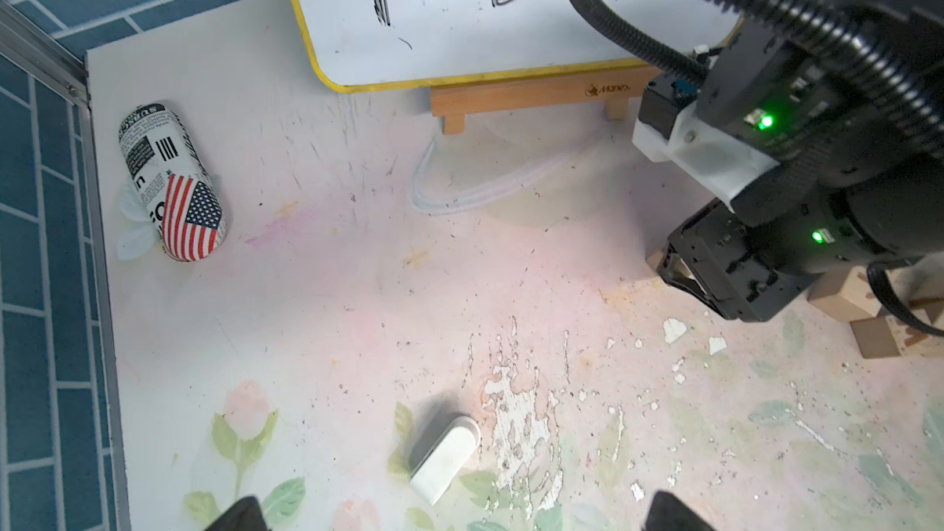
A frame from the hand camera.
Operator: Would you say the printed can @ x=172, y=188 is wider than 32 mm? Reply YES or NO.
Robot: YES.
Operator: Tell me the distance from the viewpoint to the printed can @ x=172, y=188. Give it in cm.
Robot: 35.2 cm.
